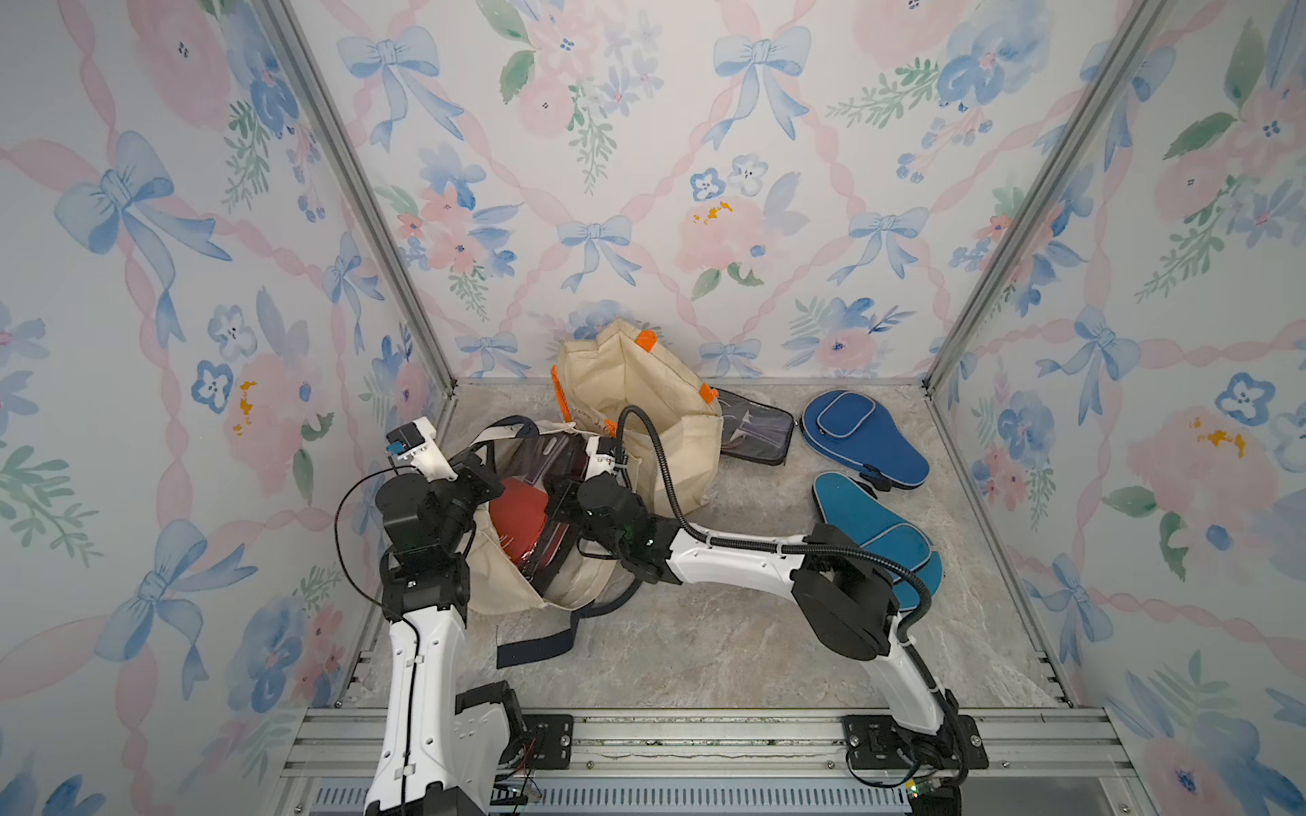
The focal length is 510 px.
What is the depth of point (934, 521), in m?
1.00
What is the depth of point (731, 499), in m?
1.03
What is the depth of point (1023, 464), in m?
0.97
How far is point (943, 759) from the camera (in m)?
0.66
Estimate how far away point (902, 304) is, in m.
1.10
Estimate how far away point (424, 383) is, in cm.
118.0
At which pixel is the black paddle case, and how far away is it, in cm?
(750, 430), 110.6 cm
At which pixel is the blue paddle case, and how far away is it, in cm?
(854, 428), 108.3 cm
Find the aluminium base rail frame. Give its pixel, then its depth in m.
(627, 761), 0.752 m
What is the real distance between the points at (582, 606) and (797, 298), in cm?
76.8
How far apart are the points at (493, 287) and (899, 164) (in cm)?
80.2
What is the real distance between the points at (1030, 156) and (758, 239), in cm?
46.3
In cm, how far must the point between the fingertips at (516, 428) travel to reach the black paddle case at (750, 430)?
54.4
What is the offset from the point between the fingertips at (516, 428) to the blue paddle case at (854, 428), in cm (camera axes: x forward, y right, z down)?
33.9, 62.3, -0.5
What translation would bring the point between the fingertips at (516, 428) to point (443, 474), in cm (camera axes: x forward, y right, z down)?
-9.3, -6.7, 5.9
